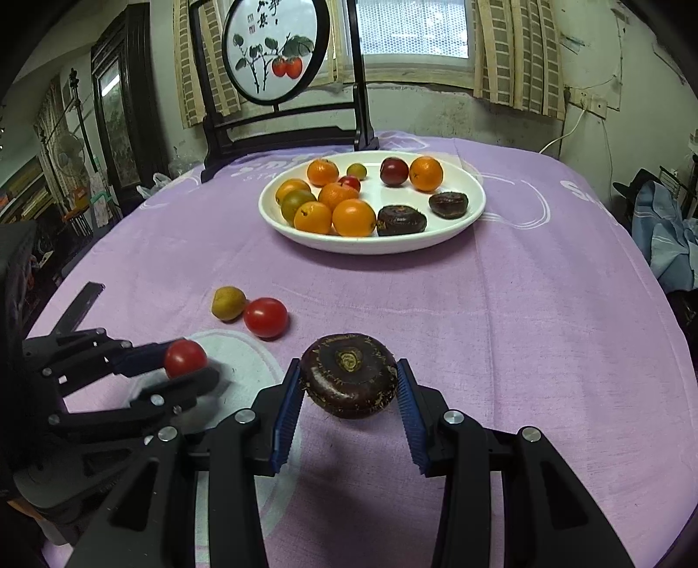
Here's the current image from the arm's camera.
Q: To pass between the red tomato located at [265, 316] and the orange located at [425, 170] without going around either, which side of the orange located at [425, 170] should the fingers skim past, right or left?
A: left
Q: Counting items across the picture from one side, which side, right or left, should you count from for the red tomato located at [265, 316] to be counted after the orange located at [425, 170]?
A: right
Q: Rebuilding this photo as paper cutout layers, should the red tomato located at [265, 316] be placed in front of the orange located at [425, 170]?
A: yes
